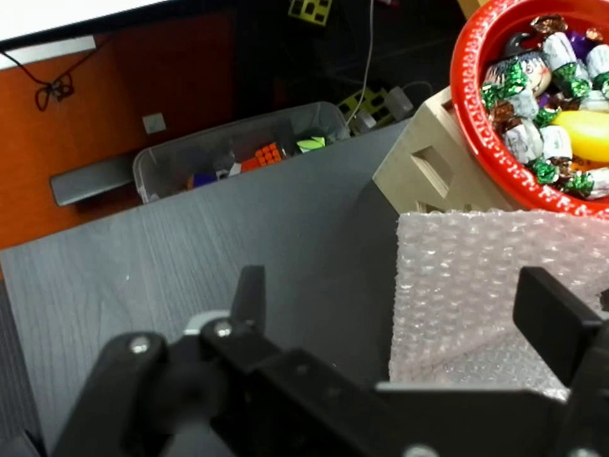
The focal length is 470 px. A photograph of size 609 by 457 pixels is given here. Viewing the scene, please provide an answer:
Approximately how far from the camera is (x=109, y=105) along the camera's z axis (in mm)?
1225

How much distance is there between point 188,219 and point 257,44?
0.490m

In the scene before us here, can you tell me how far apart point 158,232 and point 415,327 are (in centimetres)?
23.7

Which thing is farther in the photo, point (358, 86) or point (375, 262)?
point (358, 86)

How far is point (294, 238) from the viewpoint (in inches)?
16.88

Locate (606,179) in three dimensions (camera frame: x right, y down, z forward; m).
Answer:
(0.184, -0.030, 0.285)

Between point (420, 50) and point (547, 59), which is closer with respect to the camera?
point (547, 59)

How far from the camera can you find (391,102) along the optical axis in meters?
1.272

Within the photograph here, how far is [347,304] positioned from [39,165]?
3.455ft

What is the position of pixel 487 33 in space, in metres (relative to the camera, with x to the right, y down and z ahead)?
(0.113, -0.121, 0.289)

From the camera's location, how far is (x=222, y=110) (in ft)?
4.117

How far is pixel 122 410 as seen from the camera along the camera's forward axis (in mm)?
86

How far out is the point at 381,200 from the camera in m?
0.451

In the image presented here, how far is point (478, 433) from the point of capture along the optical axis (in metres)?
0.084

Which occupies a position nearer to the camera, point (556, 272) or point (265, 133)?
point (556, 272)

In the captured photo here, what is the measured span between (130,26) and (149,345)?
0.628m

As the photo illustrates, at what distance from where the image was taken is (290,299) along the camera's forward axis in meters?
0.413
